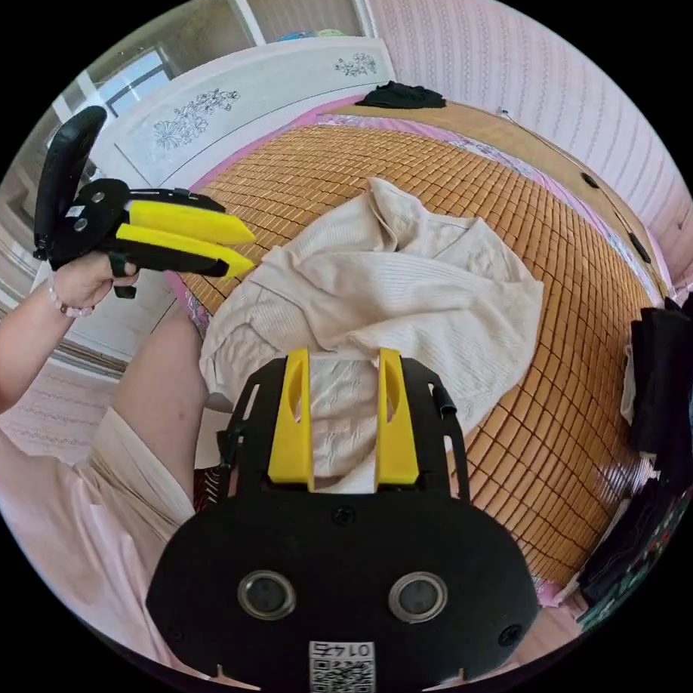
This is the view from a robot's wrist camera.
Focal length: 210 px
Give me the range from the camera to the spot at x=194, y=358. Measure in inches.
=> ~14.2 in
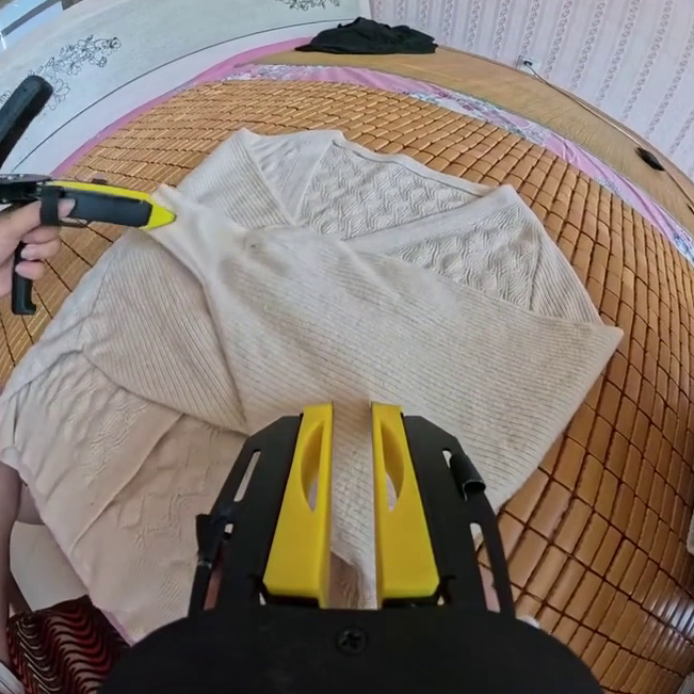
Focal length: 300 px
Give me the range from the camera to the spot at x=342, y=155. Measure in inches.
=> ~15.6 in
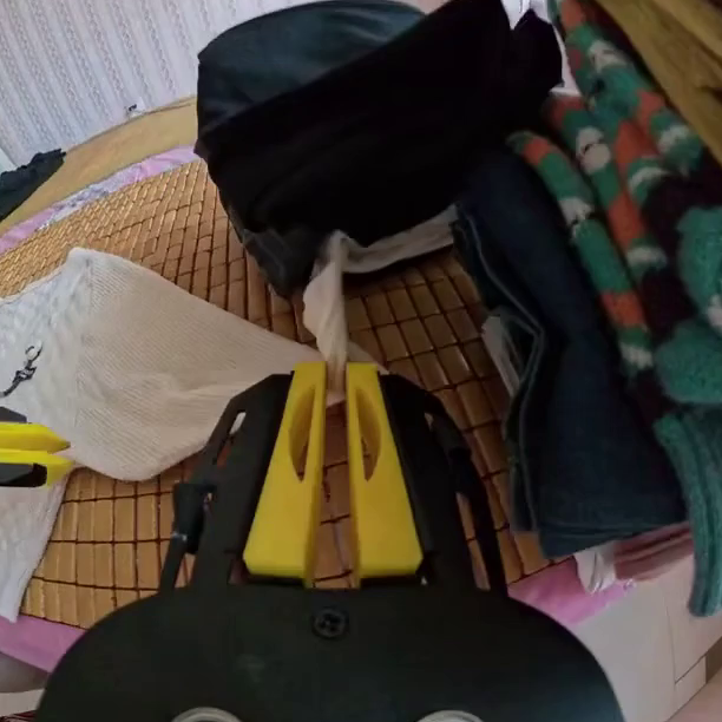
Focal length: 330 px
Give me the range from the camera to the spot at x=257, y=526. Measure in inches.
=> ~2.5 in
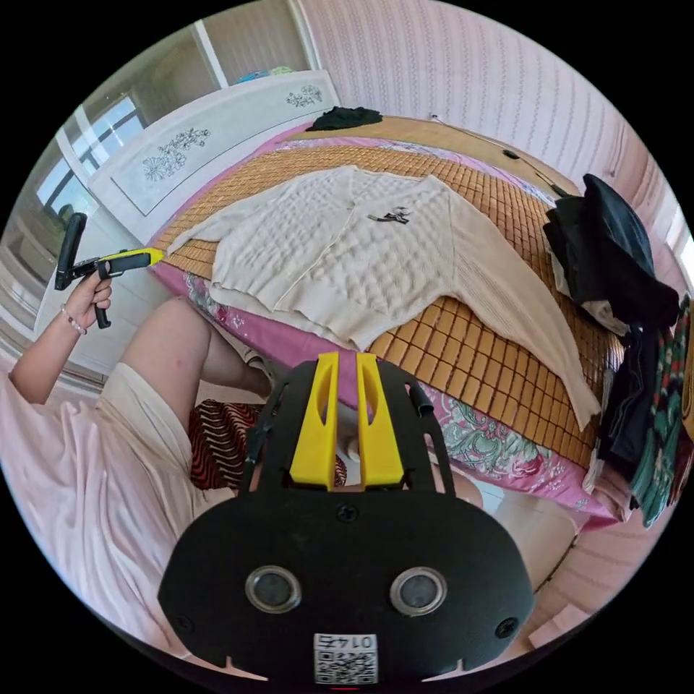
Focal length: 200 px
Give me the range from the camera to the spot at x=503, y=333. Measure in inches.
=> ~11.5 in
